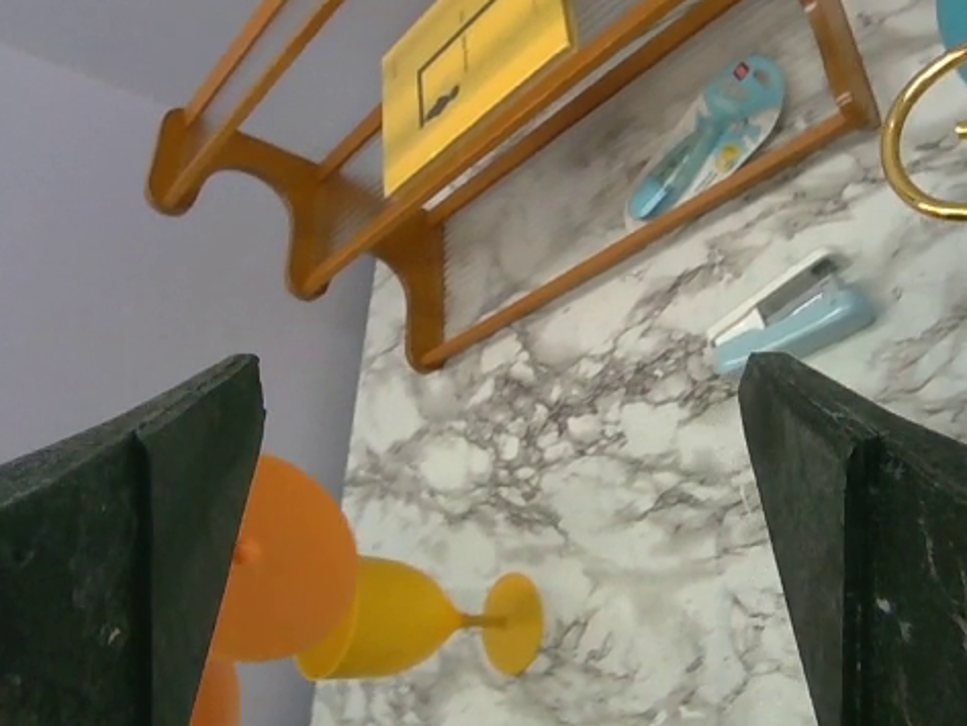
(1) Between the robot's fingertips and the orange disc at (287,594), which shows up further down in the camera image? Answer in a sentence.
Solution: The orange disc at (287,594) is further down in the camera image.
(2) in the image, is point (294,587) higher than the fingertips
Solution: No.
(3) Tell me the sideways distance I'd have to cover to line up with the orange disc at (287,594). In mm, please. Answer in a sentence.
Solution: It comes to 69 mm to the left.
